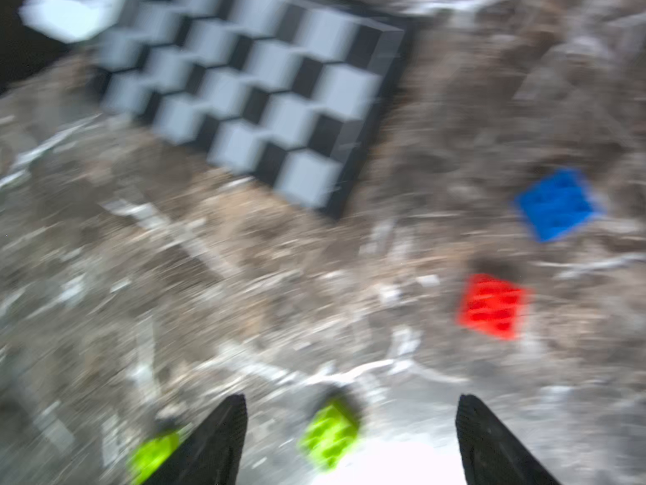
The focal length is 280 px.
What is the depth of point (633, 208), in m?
0.177
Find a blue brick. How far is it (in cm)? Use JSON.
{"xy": [555, 205], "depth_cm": 17.1}
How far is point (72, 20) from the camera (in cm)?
32.2
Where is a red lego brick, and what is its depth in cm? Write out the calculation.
Position in the image: (493, 299)
Opposite edges: (484, 332), (501, 280)
Span in pixels = √((501 − 484)² + (332 − 280)²) = 55 px
Actual span ≈ 3.2 cm
Distance from the camera = focal length × actual span / span in pixels = 280 × 3.2 / 55 = 16.3 cm
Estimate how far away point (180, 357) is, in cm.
25.5
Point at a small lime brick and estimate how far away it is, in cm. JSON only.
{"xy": [329, 439], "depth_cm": 19.6}
